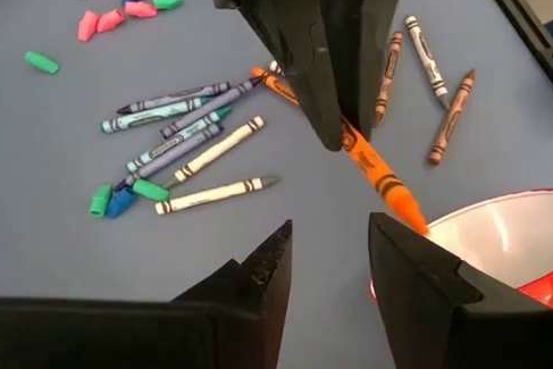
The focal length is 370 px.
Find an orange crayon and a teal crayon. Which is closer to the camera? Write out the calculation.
Orange crayon: pixel (390, 186), depth: about 12.6 cm
Teal crayon: pixel (130, 120), depth: about 28.3 cm
Comparison: 12.6 < 28.3
Closer to the camera: orange crayon
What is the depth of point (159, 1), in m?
0.316
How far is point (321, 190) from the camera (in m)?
0.272
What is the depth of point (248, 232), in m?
0.262
